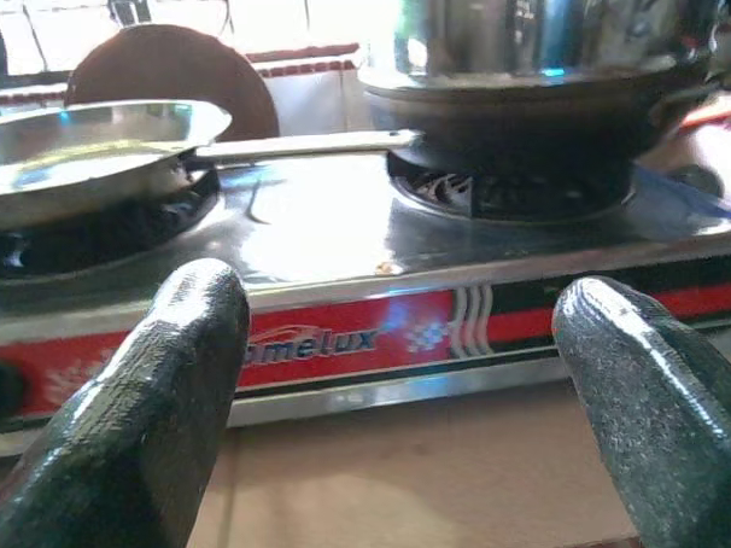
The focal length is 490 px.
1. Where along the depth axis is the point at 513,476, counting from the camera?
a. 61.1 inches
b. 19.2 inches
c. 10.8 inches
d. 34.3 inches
c. 10.8 inches
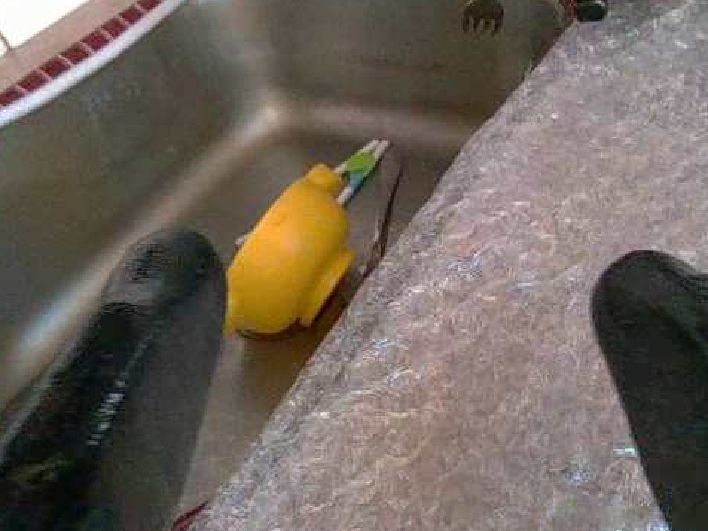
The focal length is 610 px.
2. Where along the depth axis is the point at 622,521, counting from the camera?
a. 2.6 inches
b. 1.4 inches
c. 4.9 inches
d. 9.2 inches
c. 4.9 inches
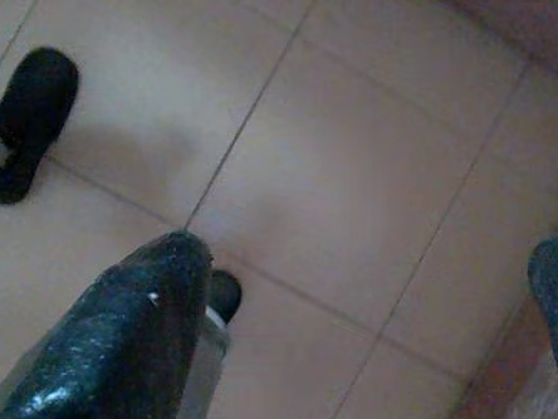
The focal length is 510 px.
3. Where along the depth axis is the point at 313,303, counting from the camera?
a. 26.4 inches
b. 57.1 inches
a. 26.4 inches
